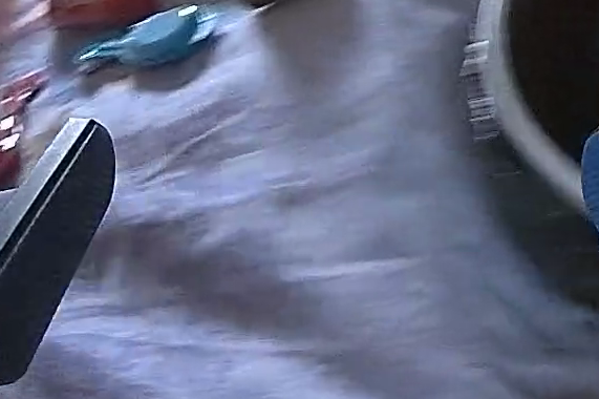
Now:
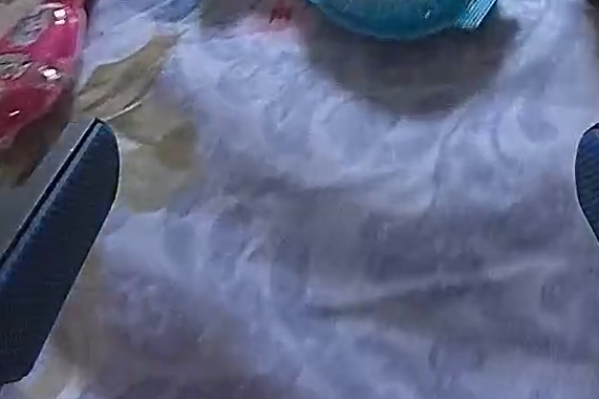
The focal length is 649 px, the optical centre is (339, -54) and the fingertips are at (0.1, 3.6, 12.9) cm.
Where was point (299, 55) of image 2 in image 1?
[131, 87]
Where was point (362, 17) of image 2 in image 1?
[151, 56]
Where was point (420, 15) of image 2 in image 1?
[175, 44]
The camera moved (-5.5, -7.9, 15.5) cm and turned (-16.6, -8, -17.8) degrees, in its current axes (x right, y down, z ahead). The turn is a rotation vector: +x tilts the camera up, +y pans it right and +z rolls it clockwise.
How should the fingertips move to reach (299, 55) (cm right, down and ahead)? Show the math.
Match in image 1: (131, 87)
Lens distortion: significant, but it mostly cancels in the depth
With the camera's turn undone = (131, 87) rotated by (16.6, 8, 17.8) degrees = (225, -156)
Shift in y = -156 - 55 = -211 px
Pixels from centre = -156 - (-54) = -102 px
Depth = (focal length * move down - pixels from centre * move ahead) / shift = (649 * (-7.9) - (-102) * 15.5) / (-211) = (-5127.1 - (-1581)) / (-211) = -3546.1 / (-211) = 16.8 cm
Right of the camera = (x - centre x) * depth / focal length = (299 - 339) * 16.8 / 649 = -1.0 cm
Down from the camera = (y - centre y) * depth / focal length = (55 - (-54)) * 16.8 / 649 = 2.8 cm
Offset = (right, down, depth) - fingertips = (-1.0, 2.8, 16.8) - (0.1, 3.6, 12.9) = (-1.1, -0.8, 3.9) cm
Between the fingers? no
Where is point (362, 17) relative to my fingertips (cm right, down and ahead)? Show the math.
Match in image 1: (151, 56)
Lens distortion: small
With the camera's turn undone = (151, 56) rotated by (16.6, 8, 17.8) degrees = (250, -179)
Shift in y = -179 - 17 = -196 px
Pixels from centre = -179 - (-54) = -125 px
Depth = (focal length * move down - pixels from centre * move ahead) / shift = (649 * (-7.9) - (-125) * 15.5) / (-196) = (-5127.1 - (-1937.5)) / (-196) = -3189.6 / (-196) = 16.3 cm
Right of the camera = (x - centre x) * depth / focal length = (362 - 339) * 16.3 / 649 = 0.6 cm
Down from the camera = (y - centre y) * depth / focal length = (17 - (-54)) * 16.3 / 649 = 1.8 cm
Offset = (right, down, depth) - fingertips = (0.6, 1.8, 16.3) - (0.1, 3.6, 12.9) = (0.5, -1.8, 3.4) cm
Between the fingers? no
